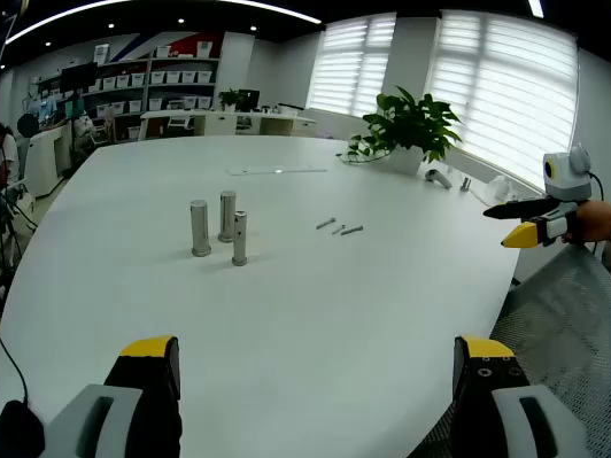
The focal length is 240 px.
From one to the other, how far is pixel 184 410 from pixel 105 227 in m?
0.31

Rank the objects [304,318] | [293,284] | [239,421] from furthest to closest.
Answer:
[293,284]
[304,318]
[239,421]

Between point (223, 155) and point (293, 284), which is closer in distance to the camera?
point (293, 284)

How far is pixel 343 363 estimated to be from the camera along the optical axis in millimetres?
184

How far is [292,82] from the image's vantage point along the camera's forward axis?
476.7cm

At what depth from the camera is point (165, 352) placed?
0.261 ft

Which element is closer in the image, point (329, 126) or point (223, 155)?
point (223, 155)

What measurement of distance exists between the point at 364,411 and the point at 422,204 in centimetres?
67.7

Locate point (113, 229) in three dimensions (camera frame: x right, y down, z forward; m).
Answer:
(-0.294, -0.002, 0.286)

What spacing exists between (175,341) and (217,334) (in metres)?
0.10

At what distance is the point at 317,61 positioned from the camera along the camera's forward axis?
13.284 feet

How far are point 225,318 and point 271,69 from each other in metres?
5.85

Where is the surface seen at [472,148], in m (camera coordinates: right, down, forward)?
(1.768, -0.871, 2.040)

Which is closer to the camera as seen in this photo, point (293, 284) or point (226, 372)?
point (226, 372)

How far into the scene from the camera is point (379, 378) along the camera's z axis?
0.563ft

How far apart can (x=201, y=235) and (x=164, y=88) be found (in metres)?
4.80

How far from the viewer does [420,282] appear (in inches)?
12.31

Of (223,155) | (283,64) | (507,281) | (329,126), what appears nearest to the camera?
(507,281)

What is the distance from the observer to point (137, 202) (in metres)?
0.38

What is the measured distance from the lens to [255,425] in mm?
122

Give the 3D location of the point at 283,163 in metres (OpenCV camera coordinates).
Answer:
(-0.078, -0.228, 0.825)

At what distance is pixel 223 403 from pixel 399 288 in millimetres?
246

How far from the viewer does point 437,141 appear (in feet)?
2.63
